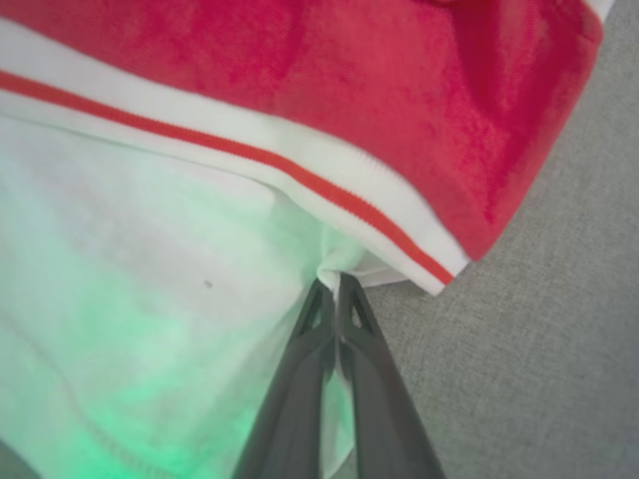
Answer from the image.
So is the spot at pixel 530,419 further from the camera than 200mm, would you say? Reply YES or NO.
NO
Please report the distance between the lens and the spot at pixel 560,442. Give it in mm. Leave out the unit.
100
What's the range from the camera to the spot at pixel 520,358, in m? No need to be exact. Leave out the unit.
0.10
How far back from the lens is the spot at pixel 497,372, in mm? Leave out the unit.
97
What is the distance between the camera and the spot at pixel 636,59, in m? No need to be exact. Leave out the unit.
0.12
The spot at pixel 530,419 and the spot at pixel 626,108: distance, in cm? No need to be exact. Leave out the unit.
12
